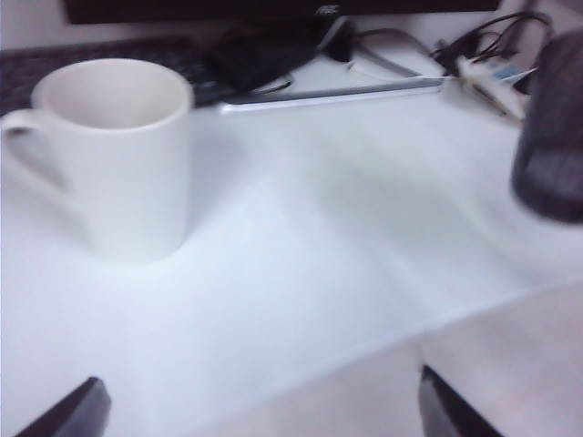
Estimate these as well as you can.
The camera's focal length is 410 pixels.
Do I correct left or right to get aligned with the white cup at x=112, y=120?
left
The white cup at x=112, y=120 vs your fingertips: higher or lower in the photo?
higher
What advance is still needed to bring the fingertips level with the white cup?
approximately 8.9 inches
